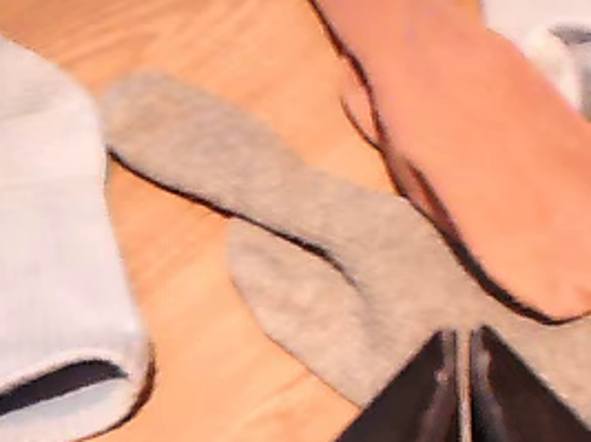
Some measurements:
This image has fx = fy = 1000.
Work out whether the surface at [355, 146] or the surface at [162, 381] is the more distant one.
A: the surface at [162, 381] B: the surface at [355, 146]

B

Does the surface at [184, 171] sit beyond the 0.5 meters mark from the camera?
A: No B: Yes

A

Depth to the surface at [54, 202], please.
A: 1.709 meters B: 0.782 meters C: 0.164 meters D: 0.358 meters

D

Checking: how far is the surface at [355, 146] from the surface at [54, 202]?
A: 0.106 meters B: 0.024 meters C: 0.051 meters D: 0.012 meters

A

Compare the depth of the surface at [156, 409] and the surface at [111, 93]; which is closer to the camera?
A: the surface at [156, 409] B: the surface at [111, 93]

A

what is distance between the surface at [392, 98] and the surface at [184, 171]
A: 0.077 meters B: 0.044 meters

A

